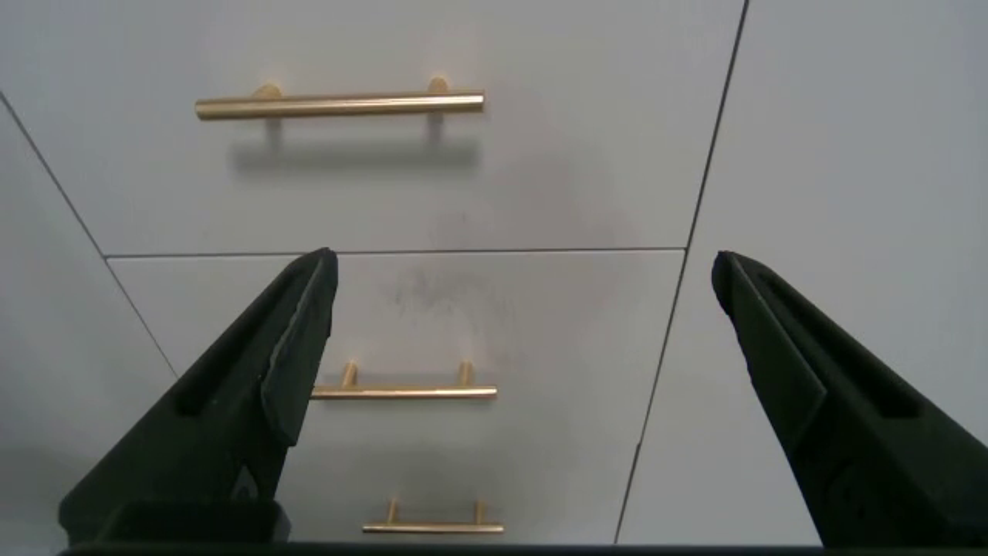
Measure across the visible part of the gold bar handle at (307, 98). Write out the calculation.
Physical size ≈ 15.3 cm
Edge pixels: (196, 102), (483, 94)
Apparent size = √((483 - 196)² + (102 - 94)²) = 287 px
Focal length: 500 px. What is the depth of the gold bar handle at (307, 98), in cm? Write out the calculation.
Distance = focal length × physical size / apparent size = 500 × 15.3 / 287 = 26.7 cm
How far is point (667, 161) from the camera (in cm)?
33.0
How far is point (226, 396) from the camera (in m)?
0.079
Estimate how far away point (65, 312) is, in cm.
39.0
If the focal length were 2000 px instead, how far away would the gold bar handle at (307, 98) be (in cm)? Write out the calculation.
Distance = focal length × physical size / apparent size = 2000 × 15.3 / 287 = 106.6 cm
